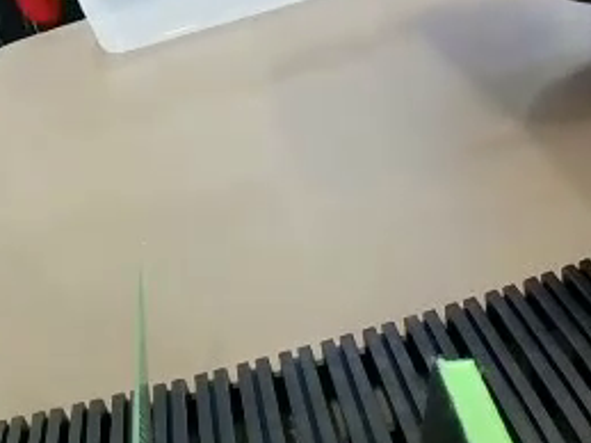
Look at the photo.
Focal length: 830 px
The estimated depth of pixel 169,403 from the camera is 29 cm.
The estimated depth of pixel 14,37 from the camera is 219 cm.
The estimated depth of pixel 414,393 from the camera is 26 cm.
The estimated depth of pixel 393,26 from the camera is 68 cm.
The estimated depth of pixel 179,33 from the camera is 80 cm.
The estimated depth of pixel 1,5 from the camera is 216 cm.
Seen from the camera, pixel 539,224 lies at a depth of 37 cm.
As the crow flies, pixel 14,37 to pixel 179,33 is 158 cm.
